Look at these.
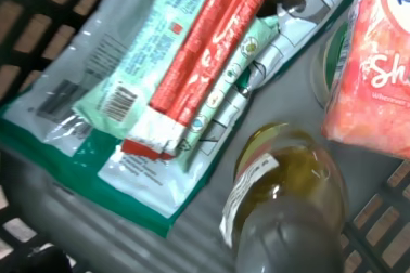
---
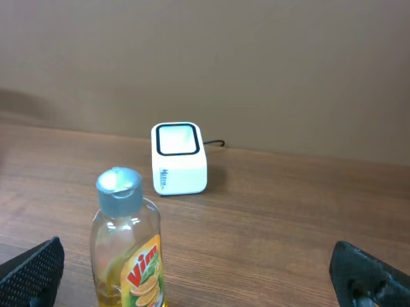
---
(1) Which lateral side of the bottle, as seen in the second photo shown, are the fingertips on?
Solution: right
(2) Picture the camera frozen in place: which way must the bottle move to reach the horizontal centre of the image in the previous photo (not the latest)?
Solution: left
